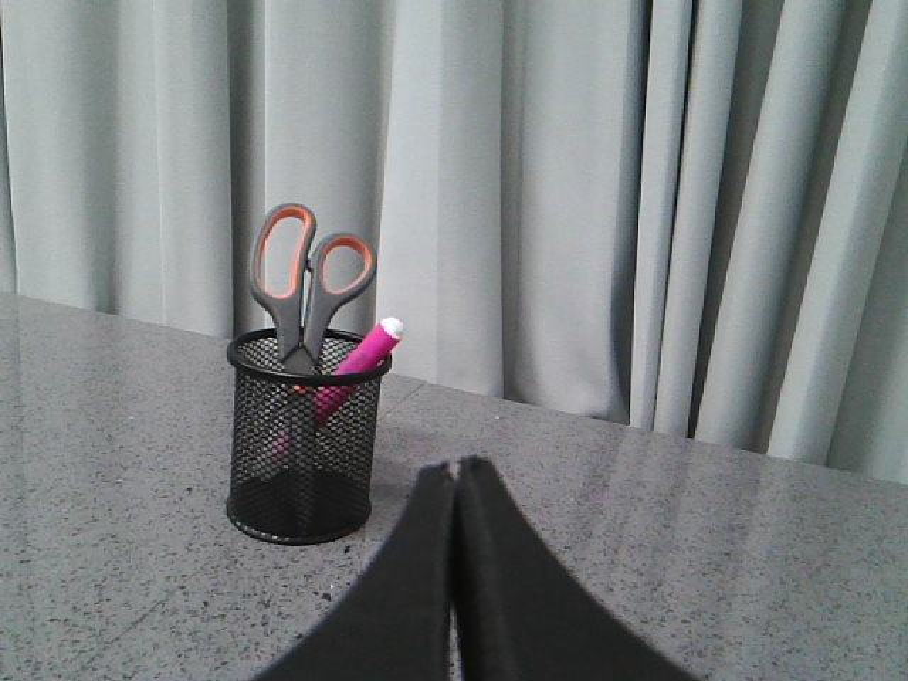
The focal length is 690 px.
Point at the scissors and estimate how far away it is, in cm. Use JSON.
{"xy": [322, 301], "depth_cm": 42.7}
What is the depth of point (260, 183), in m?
0.686
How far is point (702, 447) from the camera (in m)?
0.571
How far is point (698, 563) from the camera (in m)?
0.401
